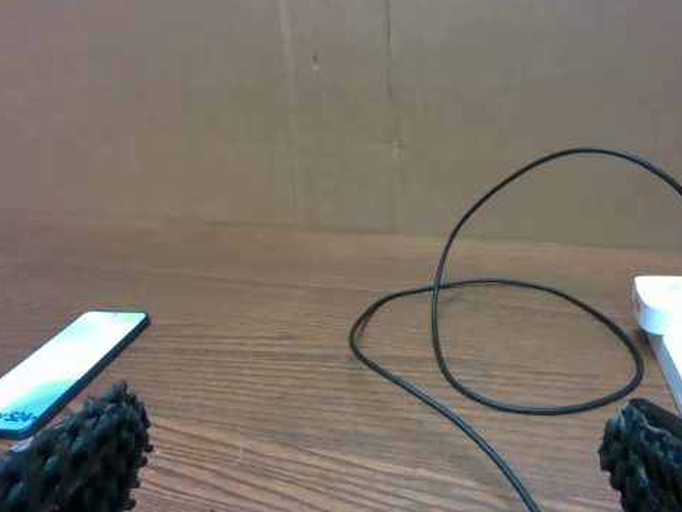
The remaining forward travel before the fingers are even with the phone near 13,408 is 20.5 centimetres.
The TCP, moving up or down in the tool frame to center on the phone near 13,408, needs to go 19.5 centimetres down.
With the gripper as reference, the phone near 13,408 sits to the left.
